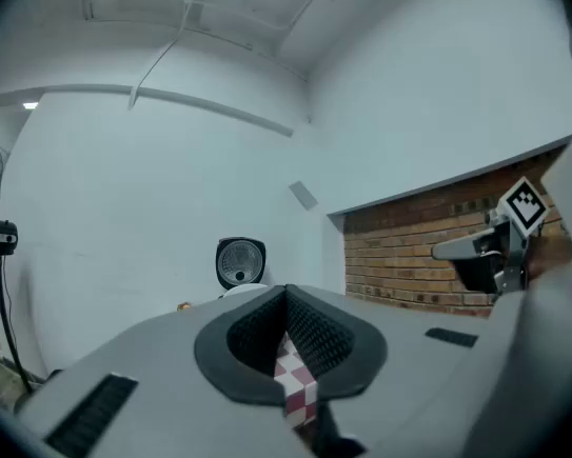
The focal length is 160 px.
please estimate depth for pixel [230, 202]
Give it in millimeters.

910 mm

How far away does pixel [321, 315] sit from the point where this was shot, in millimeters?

73 mm

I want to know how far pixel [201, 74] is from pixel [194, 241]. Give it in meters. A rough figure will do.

1.23 m

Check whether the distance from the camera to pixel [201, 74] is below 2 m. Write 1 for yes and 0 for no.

1

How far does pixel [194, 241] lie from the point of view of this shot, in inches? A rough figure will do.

31 in

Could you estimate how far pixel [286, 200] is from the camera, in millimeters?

1114 mm

